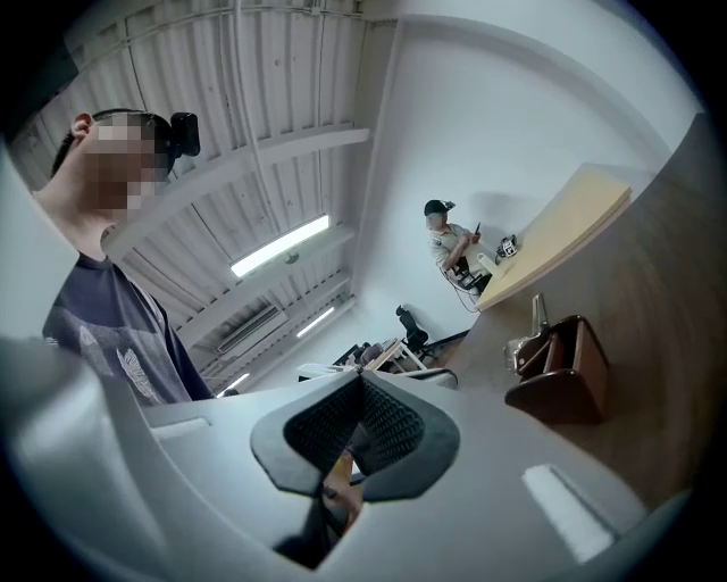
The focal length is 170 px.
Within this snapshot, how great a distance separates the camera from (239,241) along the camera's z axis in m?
1.77

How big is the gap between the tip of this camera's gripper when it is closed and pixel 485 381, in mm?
480

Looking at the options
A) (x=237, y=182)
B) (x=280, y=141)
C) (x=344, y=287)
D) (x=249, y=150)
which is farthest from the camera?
(x=344, y=287)

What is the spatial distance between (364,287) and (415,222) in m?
2.35

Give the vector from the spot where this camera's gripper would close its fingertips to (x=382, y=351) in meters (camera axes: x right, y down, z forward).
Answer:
(0.397, 1.201, 3.051)

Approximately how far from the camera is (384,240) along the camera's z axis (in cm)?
266.8

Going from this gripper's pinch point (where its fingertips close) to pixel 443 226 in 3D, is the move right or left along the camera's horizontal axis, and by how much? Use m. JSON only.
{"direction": "right", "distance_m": 0.725}

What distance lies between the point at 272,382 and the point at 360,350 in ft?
8.72

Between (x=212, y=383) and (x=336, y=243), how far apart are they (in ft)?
14.60

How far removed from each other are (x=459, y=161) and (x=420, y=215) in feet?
2.50

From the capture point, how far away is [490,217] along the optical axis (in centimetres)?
133.5

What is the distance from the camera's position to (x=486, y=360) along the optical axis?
44.1 cm

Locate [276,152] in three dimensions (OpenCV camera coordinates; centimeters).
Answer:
(-71.1, -111.5, 113.7)

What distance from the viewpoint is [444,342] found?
9.784 feet

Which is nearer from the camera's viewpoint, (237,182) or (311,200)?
(237,182)

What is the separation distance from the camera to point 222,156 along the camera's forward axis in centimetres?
98.6

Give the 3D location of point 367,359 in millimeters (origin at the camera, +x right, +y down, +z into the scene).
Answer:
(107, 1398, 3120)

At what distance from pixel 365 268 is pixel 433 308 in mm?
1607

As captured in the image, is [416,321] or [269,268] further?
[416,321]

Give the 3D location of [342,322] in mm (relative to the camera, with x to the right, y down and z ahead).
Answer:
(-572, 1062, 4994)

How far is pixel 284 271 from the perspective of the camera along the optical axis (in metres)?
2.42

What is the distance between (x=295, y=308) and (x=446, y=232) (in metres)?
3.48

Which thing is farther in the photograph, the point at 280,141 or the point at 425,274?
the point at 425,274

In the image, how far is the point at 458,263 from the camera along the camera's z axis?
1.32m

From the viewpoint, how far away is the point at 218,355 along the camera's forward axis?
2.68 m

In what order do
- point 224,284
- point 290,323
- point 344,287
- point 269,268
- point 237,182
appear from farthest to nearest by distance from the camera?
point 344,287 → point 290,323 → point 269,268 → point 224,284 → point 237,182

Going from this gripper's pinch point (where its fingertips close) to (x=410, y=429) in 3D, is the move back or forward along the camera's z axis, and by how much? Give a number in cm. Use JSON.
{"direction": "back", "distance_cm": 4.0}
